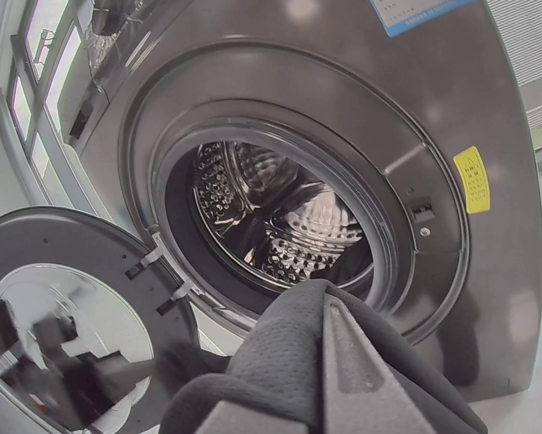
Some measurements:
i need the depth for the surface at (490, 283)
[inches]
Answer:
7.3 inches.
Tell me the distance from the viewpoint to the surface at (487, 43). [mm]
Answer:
93 millimetres.
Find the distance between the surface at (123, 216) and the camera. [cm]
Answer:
42.1 centimetres.
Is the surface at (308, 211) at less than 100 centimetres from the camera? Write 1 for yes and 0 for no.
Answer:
1
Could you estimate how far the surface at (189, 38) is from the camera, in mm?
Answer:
182 millimetres.
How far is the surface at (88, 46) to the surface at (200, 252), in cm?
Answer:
34.4 centimetres.
